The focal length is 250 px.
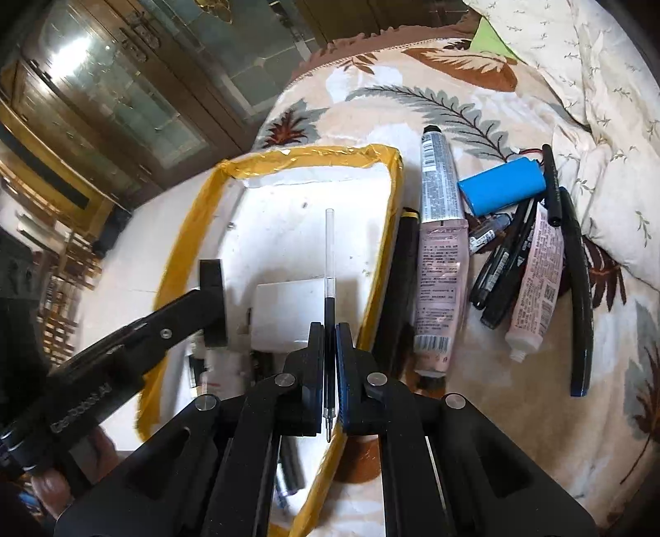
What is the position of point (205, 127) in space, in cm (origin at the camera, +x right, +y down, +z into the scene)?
(-64.7, -75.4, 108.0)

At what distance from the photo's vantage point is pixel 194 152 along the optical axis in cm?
124.5

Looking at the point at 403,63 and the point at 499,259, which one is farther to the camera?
the point at 403,63

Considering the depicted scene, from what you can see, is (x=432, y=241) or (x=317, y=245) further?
(x=317, y=245)

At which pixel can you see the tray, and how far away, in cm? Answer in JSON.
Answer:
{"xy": [313, 155], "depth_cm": 19.7}

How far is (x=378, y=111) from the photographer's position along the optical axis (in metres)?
0.24

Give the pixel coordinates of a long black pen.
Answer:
(579, 289)

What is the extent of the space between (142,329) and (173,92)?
1.35 m

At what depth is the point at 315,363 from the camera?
0.09 meters

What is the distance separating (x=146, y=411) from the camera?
0.17m

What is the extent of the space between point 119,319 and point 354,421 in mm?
1817

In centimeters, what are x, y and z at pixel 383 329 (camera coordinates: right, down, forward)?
(3.4, 3.6, 14.8)

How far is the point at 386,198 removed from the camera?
0.19 meters

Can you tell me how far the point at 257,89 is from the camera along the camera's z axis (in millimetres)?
877

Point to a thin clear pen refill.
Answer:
[329, 256]

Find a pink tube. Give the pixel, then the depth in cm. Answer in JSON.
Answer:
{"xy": [439, 264], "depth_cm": 15.2}

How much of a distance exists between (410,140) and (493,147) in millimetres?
80

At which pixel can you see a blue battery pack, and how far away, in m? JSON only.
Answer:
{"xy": [501, 186], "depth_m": 0.144}

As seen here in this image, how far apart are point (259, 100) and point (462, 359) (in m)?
1.21

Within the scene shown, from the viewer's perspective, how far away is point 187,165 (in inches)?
53.02

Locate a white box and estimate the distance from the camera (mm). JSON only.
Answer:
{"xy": [285, 314], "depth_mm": 157}

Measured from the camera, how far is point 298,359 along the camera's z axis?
93 millimetres

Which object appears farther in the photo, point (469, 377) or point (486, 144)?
point (486, 144)
